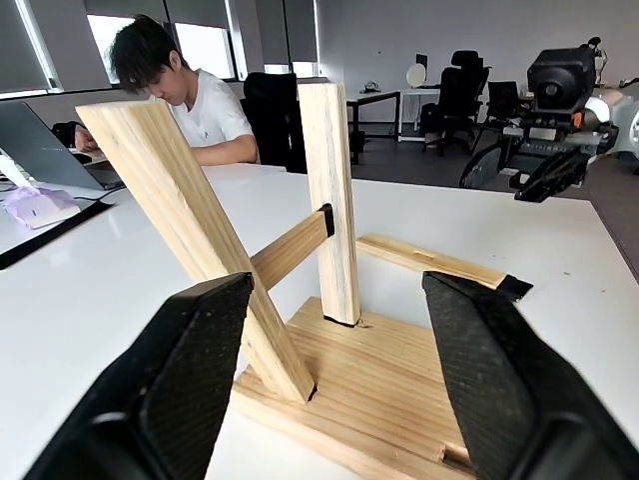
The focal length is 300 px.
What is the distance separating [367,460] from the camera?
199 millimetres

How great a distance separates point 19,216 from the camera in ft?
1.910

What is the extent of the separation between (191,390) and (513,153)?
1.039ft

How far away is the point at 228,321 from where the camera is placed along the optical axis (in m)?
0.082

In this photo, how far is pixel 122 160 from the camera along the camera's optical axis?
127 millimetres

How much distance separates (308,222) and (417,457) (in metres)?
0.173

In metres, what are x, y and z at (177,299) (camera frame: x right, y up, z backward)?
(-0.035, -0.009, -0.070)

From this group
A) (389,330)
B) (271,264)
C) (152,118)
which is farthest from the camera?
(389,330)

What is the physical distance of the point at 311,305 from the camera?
32.4 centimetres

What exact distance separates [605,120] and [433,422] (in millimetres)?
310

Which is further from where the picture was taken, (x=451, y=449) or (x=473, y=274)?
(x=473, y=274)

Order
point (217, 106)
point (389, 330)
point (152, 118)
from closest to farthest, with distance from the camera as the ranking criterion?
point (152, 118), point (389, 330), point (217, 106)

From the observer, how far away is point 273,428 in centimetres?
24.1

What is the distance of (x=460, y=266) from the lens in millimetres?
396

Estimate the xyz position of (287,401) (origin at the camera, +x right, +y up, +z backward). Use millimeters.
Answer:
(-31, -110, -234)

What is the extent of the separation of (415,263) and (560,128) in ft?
0.689

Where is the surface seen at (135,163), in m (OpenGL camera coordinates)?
(-0.079, 0.039, -0.125)

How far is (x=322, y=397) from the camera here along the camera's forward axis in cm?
23.7

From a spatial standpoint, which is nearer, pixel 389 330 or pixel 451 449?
pixel 451 449

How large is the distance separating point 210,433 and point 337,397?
18.5 centimetres

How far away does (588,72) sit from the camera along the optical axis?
24.0cm

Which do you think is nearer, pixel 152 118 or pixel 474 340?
pixel 474 340

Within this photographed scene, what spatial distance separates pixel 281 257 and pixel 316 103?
0.104 metres
